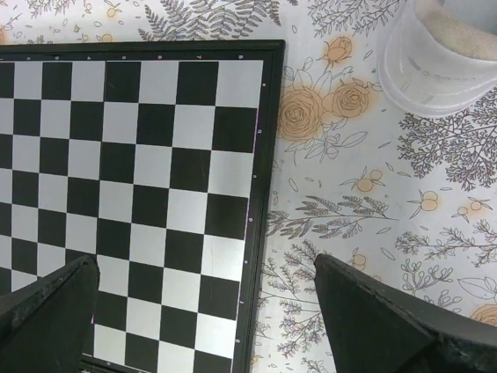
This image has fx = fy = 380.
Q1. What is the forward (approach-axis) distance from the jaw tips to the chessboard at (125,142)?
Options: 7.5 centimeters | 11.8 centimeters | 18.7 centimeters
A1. 18.7 centimeters

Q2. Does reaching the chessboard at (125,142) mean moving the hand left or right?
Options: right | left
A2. left

